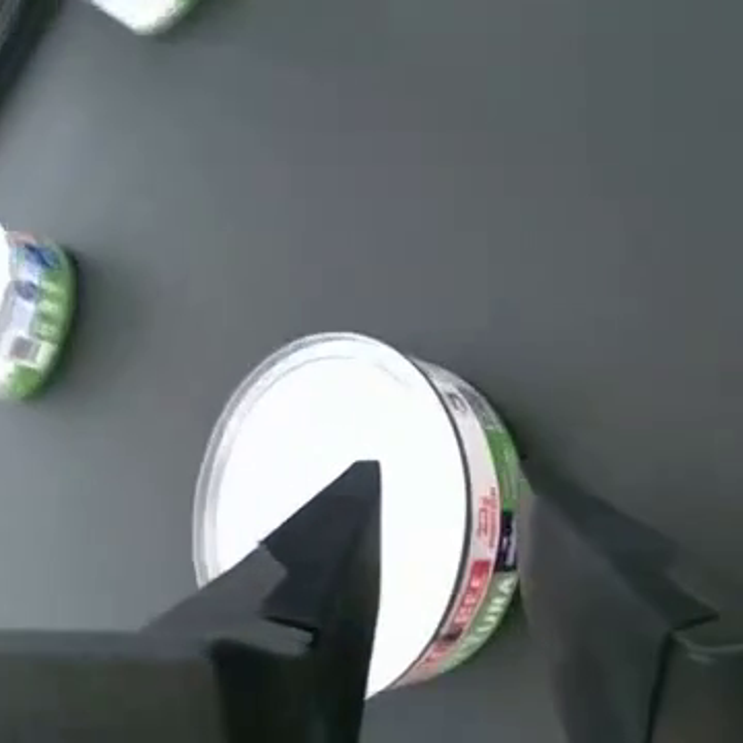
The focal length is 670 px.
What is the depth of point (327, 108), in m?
0.231
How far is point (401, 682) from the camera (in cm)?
13.9
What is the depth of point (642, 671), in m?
0.068
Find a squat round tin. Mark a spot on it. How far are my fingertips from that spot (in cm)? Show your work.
Where the fingertips would meet: pixel (455, 495), depth ≈ 11.0 cm
Squat round tin: pixel (339, 403), depth ≈ 15.6 cm
Forward = object depth - fingertip depth = 15.6 - 11.0 = 4.6 cm
Right of the fingertips ≈ -2.3 cm
Down from the fingertips ≈ -1.3 cm
Total distance = sqrt(forward^2 + right^2 + down^2) = sqrt(4.6^2 + (-2.3)^2 + (-1.3)^2) = 5.3 cm
